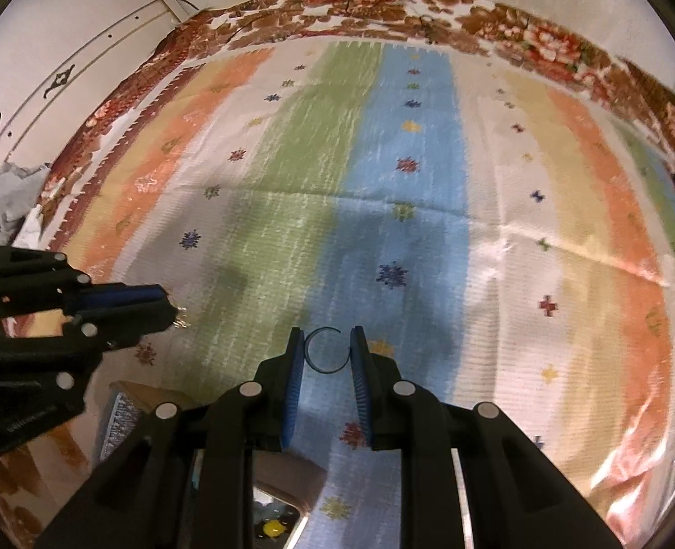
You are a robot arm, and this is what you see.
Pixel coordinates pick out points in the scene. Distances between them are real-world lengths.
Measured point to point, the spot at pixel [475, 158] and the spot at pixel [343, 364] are 238 mm apart.
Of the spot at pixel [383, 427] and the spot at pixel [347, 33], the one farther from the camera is the spot at pixel [347, 33].
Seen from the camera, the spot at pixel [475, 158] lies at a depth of 246 mm.
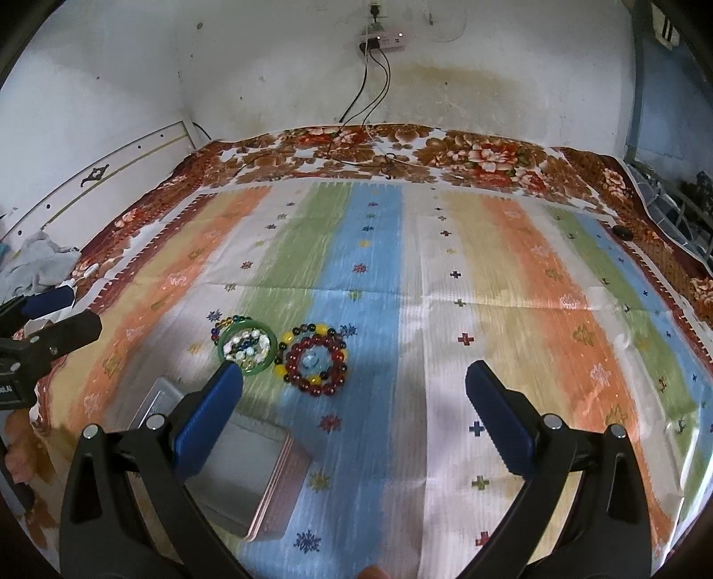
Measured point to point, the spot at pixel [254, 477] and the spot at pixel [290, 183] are 700 mm apart.
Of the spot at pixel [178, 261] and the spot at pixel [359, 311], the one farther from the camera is the spot at pixel [178, 261].
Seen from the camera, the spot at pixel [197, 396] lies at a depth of 78 mm.
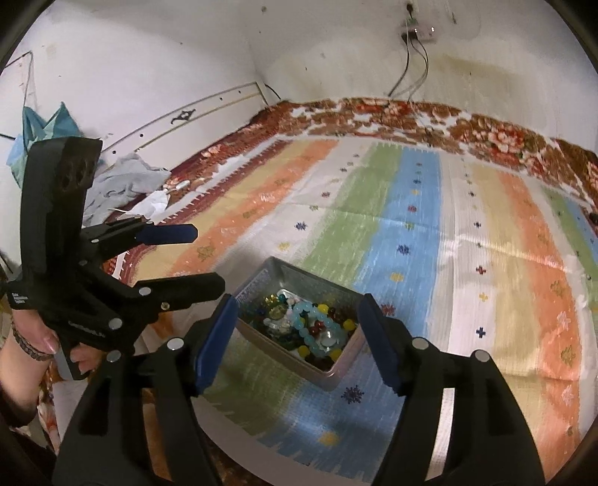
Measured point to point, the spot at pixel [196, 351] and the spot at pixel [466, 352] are 283 mm apart.
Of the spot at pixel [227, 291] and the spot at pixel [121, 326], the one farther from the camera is the spot at pixel [227, 291].
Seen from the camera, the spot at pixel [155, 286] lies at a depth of 105 mm.
